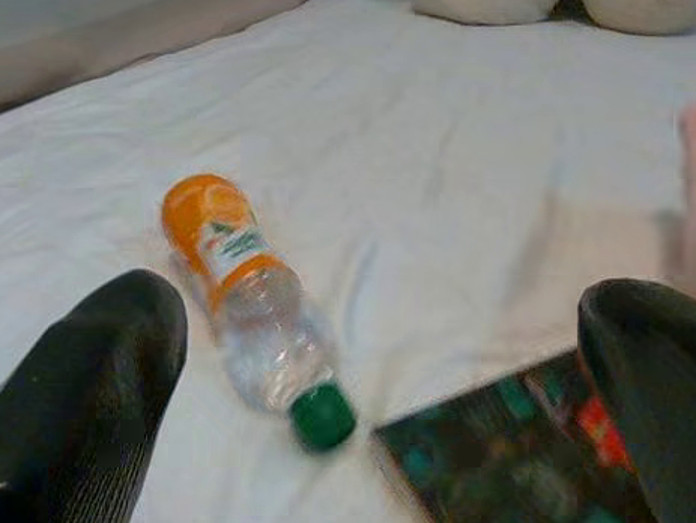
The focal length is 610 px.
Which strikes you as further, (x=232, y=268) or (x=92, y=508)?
(x=232, y=268)

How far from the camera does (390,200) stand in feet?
1.663

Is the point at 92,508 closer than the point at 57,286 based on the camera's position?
Yes

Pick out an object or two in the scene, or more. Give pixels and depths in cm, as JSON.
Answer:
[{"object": "bottle", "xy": [253, 310], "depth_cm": 34.1}]

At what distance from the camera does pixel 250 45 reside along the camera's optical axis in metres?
0.855

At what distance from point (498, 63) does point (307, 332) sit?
584 millimetres

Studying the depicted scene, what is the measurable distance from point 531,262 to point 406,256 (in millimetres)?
87

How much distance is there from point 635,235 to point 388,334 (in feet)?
0.713

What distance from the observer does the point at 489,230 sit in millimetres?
465

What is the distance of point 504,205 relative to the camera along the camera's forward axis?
49.7cm

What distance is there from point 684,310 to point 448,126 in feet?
1.889

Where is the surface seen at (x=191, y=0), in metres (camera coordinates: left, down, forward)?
(0.233, -0.388, 0.890)

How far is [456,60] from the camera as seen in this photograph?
807 millimetres

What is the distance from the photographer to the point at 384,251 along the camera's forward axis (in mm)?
442

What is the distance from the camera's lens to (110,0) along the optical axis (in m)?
0.777

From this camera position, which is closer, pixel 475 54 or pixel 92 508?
pixel 92 508

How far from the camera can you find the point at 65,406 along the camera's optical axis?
63 mm

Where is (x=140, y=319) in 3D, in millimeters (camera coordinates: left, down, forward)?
(28, 8, 83)
